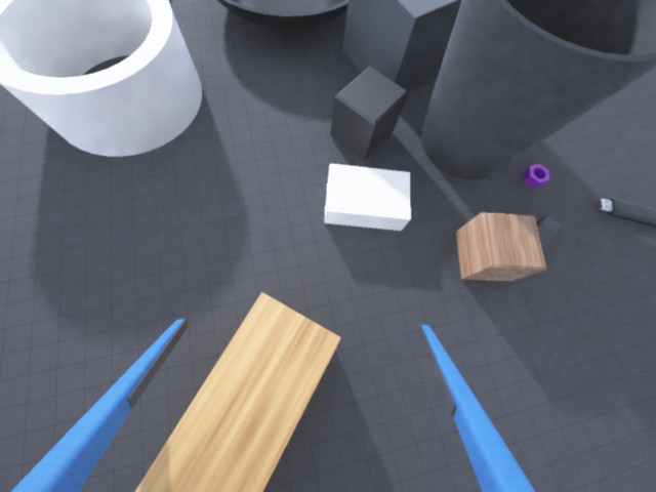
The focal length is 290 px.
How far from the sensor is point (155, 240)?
0.551ft

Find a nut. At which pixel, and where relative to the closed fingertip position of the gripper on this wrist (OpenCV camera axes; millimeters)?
(538,173), offset (153, -82, 76)

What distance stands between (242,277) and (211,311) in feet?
0.078

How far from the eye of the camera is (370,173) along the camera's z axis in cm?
17.2

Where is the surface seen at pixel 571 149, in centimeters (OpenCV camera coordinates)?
(17.5, -7.0, 21.0)

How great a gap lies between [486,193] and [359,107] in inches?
3.99

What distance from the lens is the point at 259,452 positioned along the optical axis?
0.097 metres

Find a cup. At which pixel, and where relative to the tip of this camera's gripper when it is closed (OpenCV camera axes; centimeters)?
[529,75], offset (8.9, -10.0, -0.8)

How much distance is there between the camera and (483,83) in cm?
13.0

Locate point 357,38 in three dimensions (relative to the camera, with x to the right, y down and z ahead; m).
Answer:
(0.020, -0.145, 0.205)

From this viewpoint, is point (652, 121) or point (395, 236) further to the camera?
point (652, 121)

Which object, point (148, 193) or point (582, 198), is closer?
point (148, 193)

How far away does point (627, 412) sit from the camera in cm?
15.5

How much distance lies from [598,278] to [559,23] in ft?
0.481

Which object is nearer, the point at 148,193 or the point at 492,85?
the point at 492,85

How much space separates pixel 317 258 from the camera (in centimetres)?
17.1

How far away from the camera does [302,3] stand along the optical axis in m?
0.234

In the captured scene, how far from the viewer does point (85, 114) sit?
0.495 ft

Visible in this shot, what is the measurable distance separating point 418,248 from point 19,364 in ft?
0.708

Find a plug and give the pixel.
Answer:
(546, 231)

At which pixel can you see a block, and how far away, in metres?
(246,405), 0.102 metres
